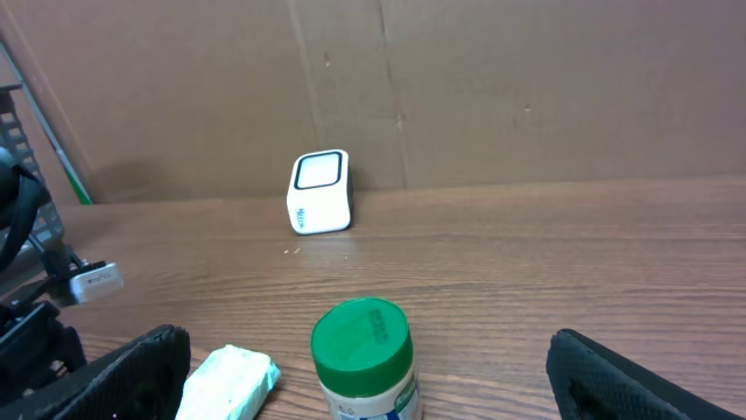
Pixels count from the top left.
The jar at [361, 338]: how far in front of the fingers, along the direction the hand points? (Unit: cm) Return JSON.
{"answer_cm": 11}
